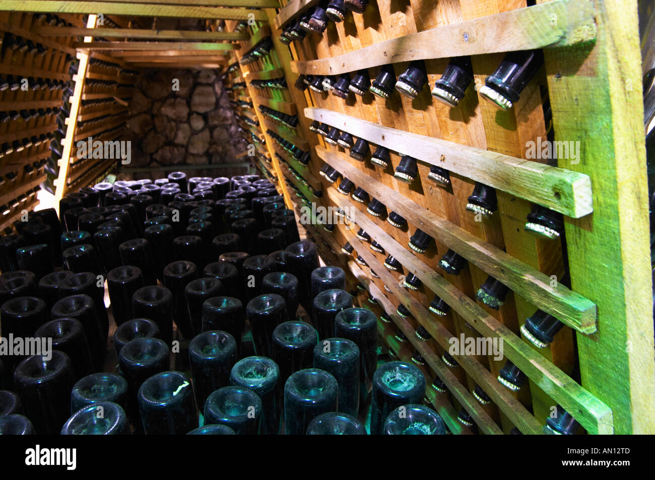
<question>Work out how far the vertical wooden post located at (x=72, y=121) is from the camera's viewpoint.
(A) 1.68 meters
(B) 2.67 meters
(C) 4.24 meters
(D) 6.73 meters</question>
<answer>(C) 4.24 meters</answer>
